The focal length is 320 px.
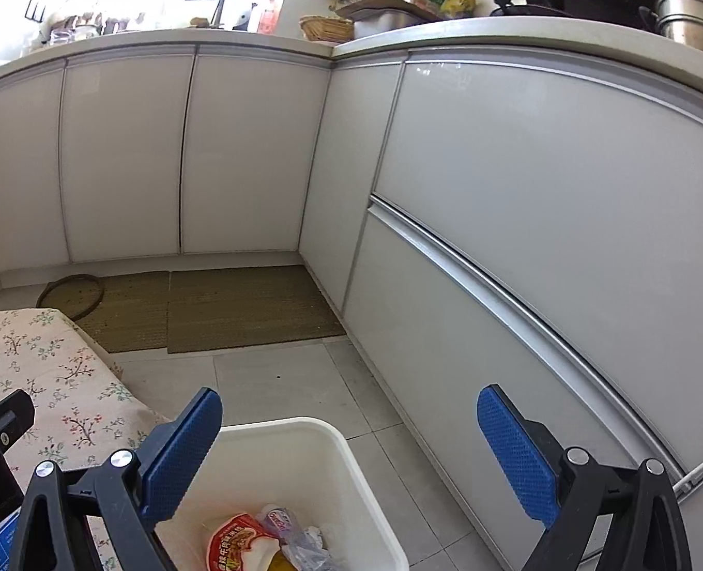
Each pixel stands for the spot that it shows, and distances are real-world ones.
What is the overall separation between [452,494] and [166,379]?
25.31 inches

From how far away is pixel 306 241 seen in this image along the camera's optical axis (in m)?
1.033

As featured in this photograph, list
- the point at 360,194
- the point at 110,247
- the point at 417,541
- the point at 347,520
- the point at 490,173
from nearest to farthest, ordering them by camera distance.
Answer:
the point at 347,520 < the point at 490,173 < the point at 417,541 < the point at 360,194 < the point at 110,247

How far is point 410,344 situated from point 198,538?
0.490 meters

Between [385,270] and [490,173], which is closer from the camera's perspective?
[490,173]

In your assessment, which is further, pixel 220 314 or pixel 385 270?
pixel 220 314

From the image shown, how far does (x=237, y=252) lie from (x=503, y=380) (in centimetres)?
90.3

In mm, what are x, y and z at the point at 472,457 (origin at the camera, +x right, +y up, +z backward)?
(189, -264, -417)

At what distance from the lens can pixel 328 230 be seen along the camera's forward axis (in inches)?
33.97

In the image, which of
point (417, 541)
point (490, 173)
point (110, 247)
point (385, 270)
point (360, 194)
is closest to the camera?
point (490, 173)

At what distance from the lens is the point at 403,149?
1.803ft

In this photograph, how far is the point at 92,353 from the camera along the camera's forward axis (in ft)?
1.092

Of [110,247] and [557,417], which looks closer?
[557,417]

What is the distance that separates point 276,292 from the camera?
995mm

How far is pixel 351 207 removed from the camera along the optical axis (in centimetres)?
73.9

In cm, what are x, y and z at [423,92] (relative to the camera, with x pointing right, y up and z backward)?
(12.7, 34.4, -48.3)

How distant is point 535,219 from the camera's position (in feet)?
1.083

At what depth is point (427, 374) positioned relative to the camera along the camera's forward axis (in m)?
0.520

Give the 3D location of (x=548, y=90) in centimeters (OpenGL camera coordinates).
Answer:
(23.8, 24.0, -27.8)

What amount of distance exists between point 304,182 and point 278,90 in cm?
30.9

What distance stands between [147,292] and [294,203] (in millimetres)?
552

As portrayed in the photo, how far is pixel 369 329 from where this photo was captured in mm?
695

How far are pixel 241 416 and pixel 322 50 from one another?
38.36 inches
